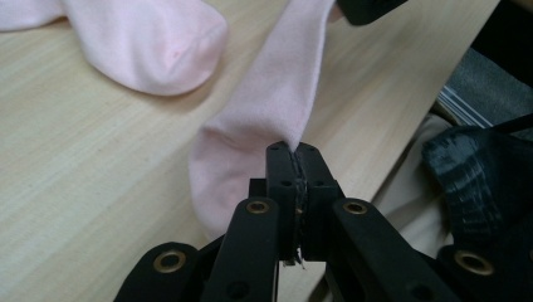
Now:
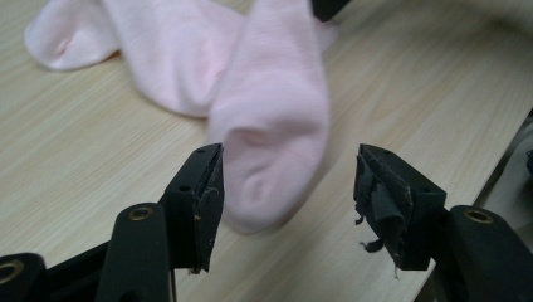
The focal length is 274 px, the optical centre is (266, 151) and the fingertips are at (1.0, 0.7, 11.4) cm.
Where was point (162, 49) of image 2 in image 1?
[117, 23]
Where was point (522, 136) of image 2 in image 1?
[421, 130]
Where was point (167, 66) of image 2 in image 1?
[123, 41]
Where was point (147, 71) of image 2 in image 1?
[101, 44]
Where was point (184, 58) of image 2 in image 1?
[140, 35]
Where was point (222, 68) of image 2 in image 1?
[180, 49]
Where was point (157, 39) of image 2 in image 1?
[111, 12]
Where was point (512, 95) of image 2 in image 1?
[417, 97]
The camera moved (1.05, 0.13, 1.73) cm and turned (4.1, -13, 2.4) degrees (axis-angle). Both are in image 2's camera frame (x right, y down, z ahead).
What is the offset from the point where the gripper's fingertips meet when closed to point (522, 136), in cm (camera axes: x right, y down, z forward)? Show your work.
Match in image 1: (421, 130)
Lens distortion: small
Corrected for the turn = (421, 130) rotated by (-4.1, 13, -2.4) degrees = (515, 139)
Disparity in x = 515 − 522 = -7 px, too small to triangulate
Depth ≈ 17.8 cm
Right of the camera ≈ 16.8 cm
Down from the camera ≈ -1.0 cm
Offset = (right, down, depth) − fingertips = (16.8, -1.0, 17.8) − (1.0, 0.7, 11.4) = (15.8, -1.7, 6.4) cm
Between the fingers? no
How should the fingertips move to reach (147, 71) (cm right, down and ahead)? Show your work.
Match in image 1: (101, 44)
Lens distortion: small
Corrected for the turn = (101, 44) rotated by (-4.1, 13, -2.4) degrees = (176, 80)
Disparity in x = 176 − 147 = 29 px
Pixels from centre = 176 − 266 = -90 px
Depth = (focal length × move right − pixels from centre × move ahead) ÷ disparity = (274 × 1.05 − (-90) × 1.73) ÷ 29 = (287.7 − (-155.7)) ÷ 29 = 443.4 ÷ 29 = 15.3 cm
Right of the camera = (x − centre x) × depth ÷ focal length = (147 − 266) × 15.3 ÷ 274 = -6.6 cm
Down from the camera = (y − centre y) × depth ÷ focal length = (71 − 151) × 15.3 ÷ 274 = -4.5 cm
Offset = (right, down, depth) − fingertips = (-6.6, -4.5, 15.3) − (1.0, 0.7, 11.4) = (-7.6, -5.2, 3.9) cm
Between the fingers? no
